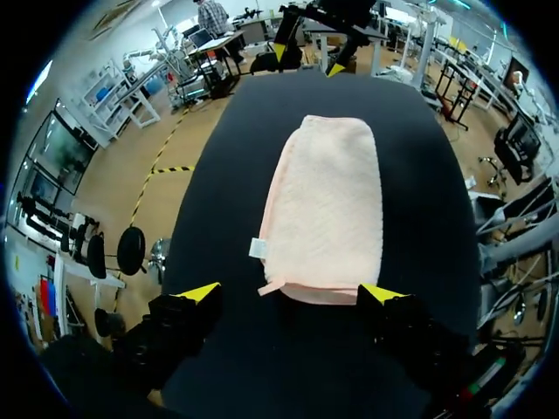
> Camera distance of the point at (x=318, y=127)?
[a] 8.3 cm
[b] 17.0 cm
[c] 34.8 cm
[c]
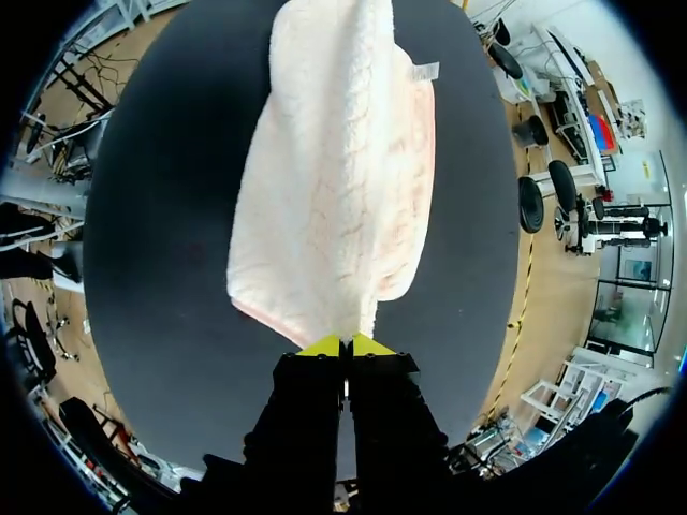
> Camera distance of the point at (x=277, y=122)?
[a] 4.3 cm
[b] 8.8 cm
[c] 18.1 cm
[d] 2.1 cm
[c]
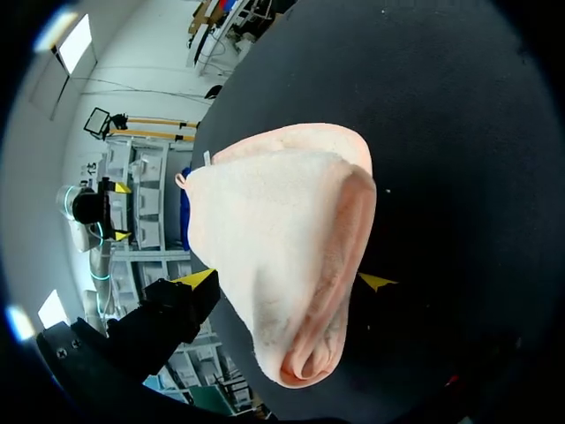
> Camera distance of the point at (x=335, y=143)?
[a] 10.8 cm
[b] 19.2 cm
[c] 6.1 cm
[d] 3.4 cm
[a]
